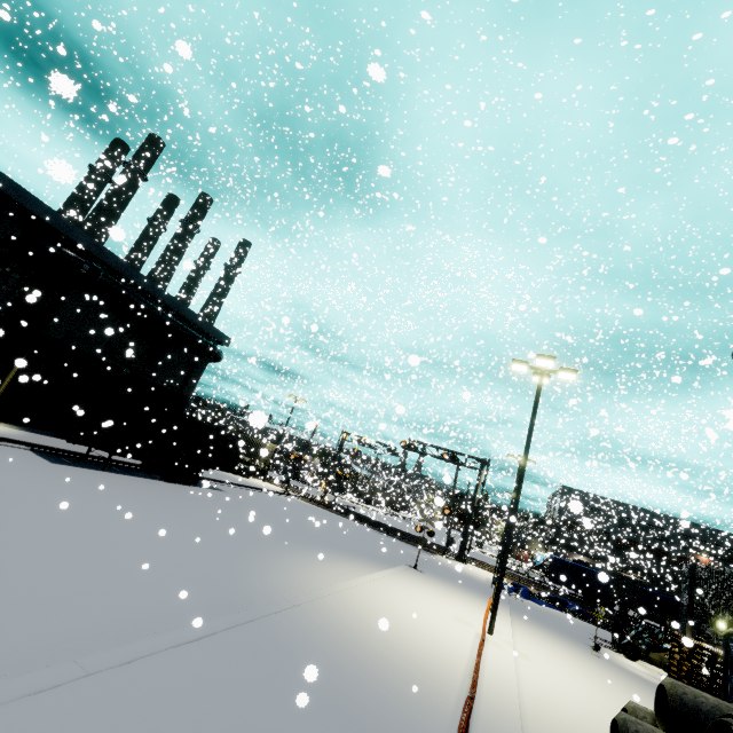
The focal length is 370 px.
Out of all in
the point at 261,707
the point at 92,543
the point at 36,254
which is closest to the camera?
the point at 261,707

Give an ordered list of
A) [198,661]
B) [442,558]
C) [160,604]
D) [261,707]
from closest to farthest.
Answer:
[261,707] → [198,661] → [160,604] → [442,558]

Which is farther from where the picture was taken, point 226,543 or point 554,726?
point 226,543

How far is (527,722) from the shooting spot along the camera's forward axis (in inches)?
292

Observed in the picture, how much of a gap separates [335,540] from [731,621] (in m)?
18.2

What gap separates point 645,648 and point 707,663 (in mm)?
4156

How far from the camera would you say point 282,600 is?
8633 millimetres

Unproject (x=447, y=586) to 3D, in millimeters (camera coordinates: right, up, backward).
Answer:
(3914, -10687, -17766)

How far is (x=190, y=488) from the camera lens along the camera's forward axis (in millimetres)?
21188

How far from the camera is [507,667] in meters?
9.71

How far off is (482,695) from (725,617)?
16.2 m

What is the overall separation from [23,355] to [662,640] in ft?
113

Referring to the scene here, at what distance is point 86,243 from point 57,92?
73.9 ft

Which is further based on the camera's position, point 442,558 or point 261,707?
point 442,558

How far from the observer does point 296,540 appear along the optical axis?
1748 cm

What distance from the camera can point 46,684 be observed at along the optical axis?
3959 mm

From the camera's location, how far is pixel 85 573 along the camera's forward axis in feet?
23.9

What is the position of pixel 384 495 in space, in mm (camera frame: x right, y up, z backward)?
(3654, -26521, -75438)

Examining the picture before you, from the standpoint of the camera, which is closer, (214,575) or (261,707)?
(261,707)

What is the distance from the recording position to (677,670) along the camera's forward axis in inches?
563

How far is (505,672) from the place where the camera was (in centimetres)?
923

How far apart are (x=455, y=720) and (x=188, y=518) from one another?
38.6ft

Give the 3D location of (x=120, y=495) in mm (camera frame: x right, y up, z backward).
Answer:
(-9494, -4980, -14164)
